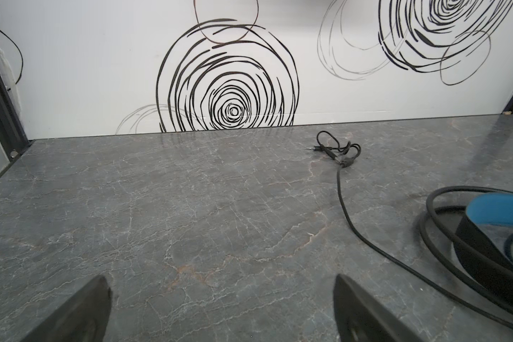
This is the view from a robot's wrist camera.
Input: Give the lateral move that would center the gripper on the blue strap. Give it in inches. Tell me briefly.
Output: Maybe 12.7 in to the right.
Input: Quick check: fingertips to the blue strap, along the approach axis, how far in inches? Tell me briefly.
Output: Approx. 6.2 in.
